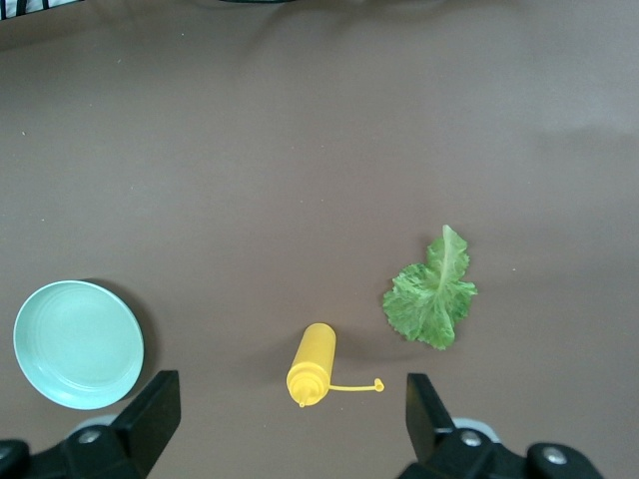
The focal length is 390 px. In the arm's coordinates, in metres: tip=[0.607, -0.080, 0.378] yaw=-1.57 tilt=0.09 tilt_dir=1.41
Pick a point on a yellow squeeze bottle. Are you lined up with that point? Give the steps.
Yellow squeeze bottle: pixel (312, 362)
Going straight down, the gripper lands at: (336, 256)
Gap right in the image ~ -0.022 m
Gap up in the image ~ -0.101 m
Image right, in the arm's axes = (cos(yaw), sin(yaw)) = (cos(-1.57), sin(-1.57)) = (0.001, -1.000)
Image up, in the arm's axes = (-sin(yaw), cos(yaw)) = (1.000, 0.001)
Move = gap right * image right + gap up * image up = -0.022 * (0.001, -1.000) + (-0.101) * (1.000, 0.001) = (-0.101, 0.022) m
New position = tip + move = (0.607, -0.080) + (-0.101, 0.022) = (0.506, -0.058) m
Distance to move = sqrt((-0.101)**2 + 0.022**2) = 0.103 m
Lined up (within 0.02 m)? 0.103 >= 0.02, so no
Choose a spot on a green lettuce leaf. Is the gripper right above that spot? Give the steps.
Green lettuce leaf: pixel (431, 293)
Going straight down, the gripper lands at: (336, 256)
Gap right in the image ~ 0.129 m
Gap up in the image ~ -0.049 m
Image right, in the arm's axes = (cos(yaw), sin(yaw)) = (cos(-1.57), sin(-1.57)) = (0.001, -1.000)
Image up, in the arm's axes = (-sin(yaw), cos(yaw)) = (1.000, 0.001)
Move = gap right * image right + gap up * image up = 0.129 * (0.001, -1.000) + (-0.049) * (1.000, 0.001) = (-0.049, -0.129) m
New position = tip + move = (0.607, -0.080) + (-0.049, -0.129) = (0.558, -0.209) m
Distance to move = sqrt((-0.049)**2 + (-0.129)**2) = 0.138 m
Lined up (within 0.02 m)? 0.138 >= 0.02, so no
